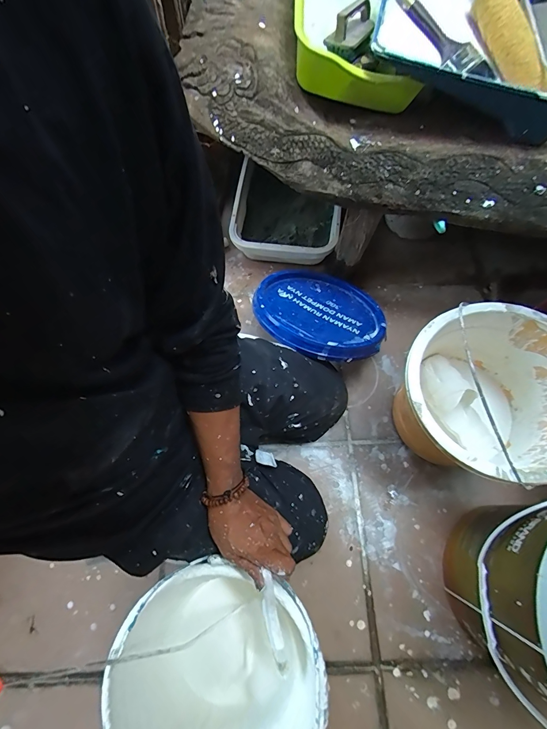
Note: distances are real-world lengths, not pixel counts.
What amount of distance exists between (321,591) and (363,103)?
36.45 inches

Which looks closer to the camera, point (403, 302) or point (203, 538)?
point (203, 538)

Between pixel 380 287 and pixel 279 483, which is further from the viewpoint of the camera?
pixel 380 287

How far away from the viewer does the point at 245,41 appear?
22.88 inches

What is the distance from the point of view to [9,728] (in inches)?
23.44

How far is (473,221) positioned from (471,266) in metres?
0.291

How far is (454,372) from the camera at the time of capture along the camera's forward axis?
668mm

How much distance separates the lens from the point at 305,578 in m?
0.665

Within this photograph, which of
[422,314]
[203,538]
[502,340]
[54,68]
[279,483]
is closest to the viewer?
[54,68]

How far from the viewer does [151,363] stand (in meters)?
0.356

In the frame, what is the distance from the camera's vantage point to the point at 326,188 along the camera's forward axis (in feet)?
2.122

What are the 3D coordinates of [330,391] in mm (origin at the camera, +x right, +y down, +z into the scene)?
(112, 54, 668)

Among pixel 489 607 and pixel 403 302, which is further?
pixel 403 302

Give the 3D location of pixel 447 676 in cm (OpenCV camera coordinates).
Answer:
(31.2, 56.0, 60.7)

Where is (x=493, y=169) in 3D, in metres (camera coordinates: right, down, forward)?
(0.395, -0.350, 0.606)

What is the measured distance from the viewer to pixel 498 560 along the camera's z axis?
0.498 metres

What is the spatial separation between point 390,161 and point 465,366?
1.438 ft

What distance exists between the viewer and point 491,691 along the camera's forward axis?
0.595m

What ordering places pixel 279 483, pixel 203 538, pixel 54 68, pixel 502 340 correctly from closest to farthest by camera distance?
pixel 54 68, pixel 203 538, pixel 279 483, pixel 502 340

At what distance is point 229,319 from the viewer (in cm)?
38.0

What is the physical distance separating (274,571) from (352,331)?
1.619 feet

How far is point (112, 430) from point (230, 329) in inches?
6.32

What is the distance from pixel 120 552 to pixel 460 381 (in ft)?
2.053
